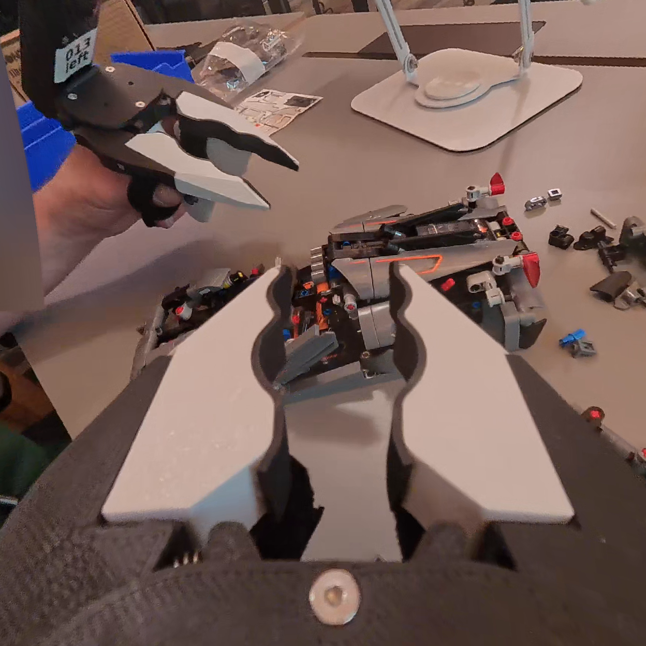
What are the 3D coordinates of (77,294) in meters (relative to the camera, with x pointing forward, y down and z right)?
(0.438, -0.031, -0.248)

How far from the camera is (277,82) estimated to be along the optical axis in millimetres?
658

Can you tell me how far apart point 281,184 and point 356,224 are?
0.21 m

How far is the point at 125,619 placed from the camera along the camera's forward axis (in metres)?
0.05

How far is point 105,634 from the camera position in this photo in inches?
1.92

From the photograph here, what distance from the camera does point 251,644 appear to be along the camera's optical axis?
47 millimetres

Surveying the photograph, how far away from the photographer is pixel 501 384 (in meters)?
0.08

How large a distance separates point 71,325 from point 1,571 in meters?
0.40

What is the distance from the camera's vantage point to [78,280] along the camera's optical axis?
1.492 feet

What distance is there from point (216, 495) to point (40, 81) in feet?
1.10

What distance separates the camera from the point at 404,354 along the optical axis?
0.11 metres

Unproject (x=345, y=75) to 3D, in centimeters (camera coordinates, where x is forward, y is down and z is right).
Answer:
(59.5, -36.3, 3.6)

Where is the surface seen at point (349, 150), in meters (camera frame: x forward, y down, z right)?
(0.454, -0.193, 0.031)

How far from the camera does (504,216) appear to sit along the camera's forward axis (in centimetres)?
25.2

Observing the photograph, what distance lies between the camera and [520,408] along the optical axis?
0.259ft
